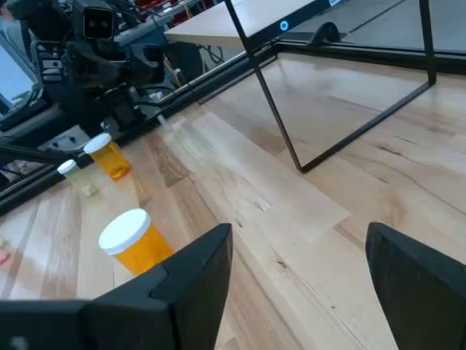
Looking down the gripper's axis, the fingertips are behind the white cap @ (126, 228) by 14 cm.
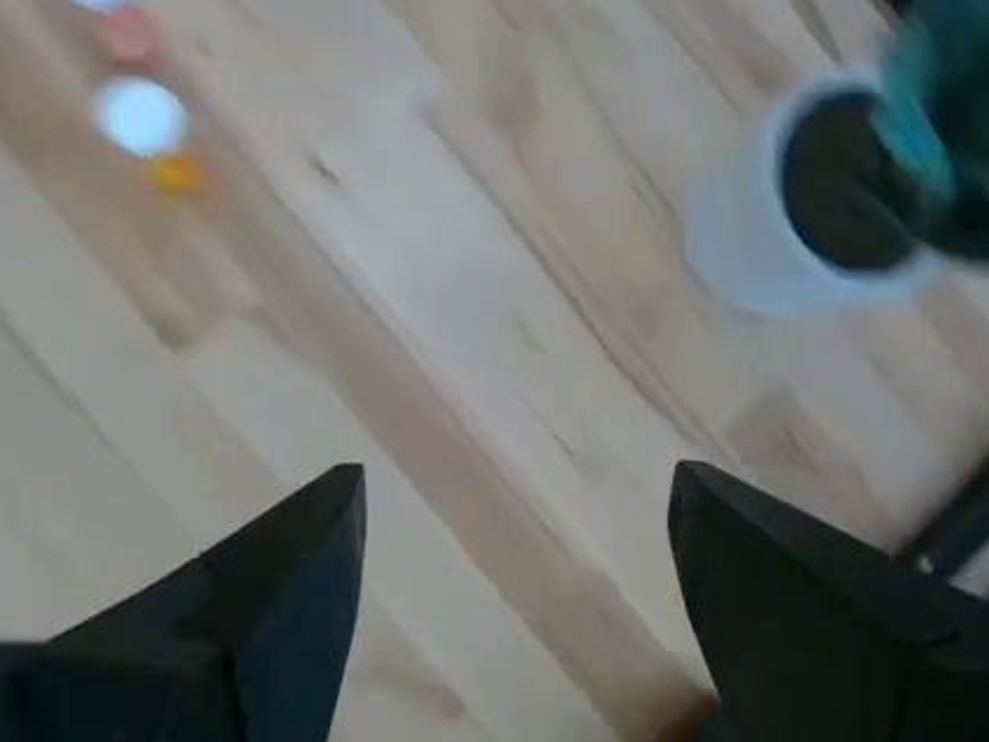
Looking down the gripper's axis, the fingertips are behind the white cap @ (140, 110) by 20 cm.
